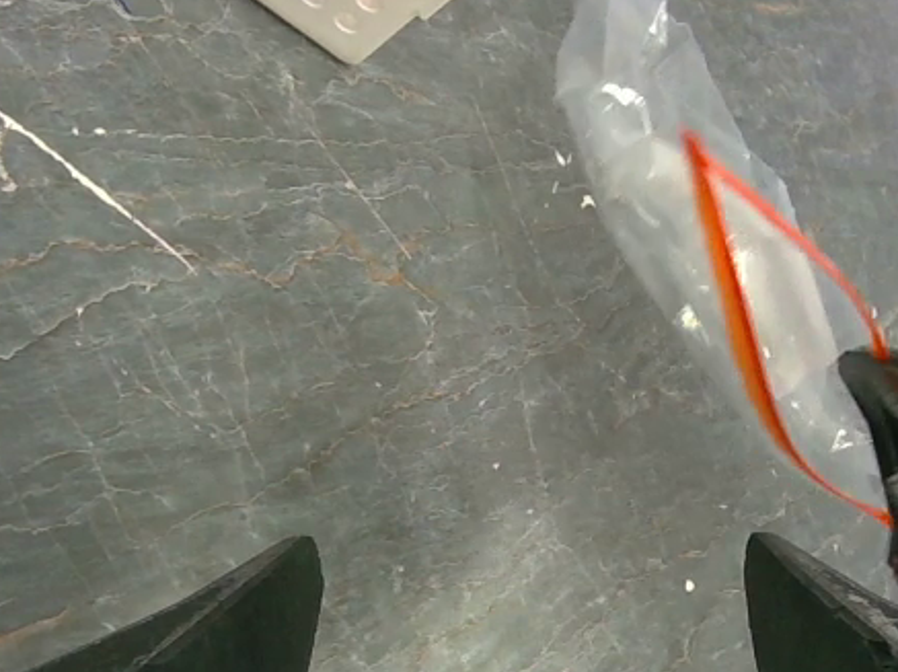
the white basket @ 348,3 distance (gripper tips): 9.2 in.
